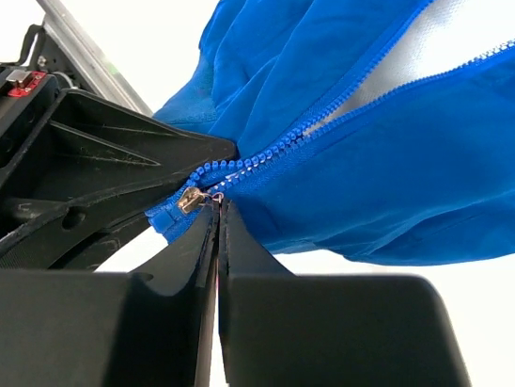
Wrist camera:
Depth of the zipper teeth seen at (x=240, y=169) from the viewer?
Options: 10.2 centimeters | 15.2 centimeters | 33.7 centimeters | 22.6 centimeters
15.2 centimeters
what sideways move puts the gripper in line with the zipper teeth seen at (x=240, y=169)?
right: 0.7 centimeters
